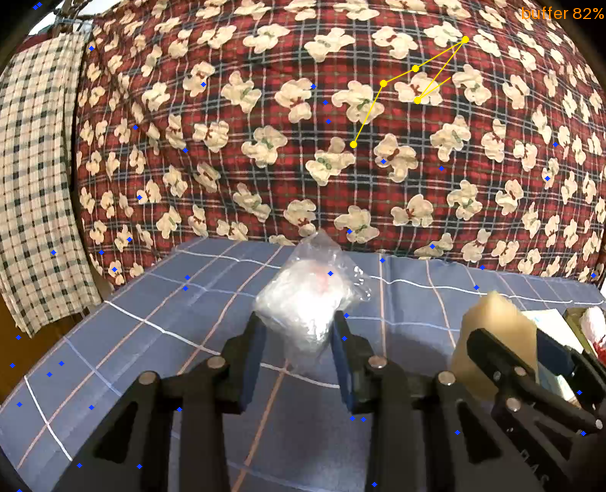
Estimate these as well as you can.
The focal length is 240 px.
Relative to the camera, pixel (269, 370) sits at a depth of 17.8 cm.
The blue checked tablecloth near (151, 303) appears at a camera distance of 24.8 cm.
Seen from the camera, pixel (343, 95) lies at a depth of 29.2 cm.
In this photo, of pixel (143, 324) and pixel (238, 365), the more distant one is pixel (143, 324).
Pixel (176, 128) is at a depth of 35.5 cm.
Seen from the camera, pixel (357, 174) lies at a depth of 34.3 cm.
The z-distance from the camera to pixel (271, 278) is 32.2 cm.
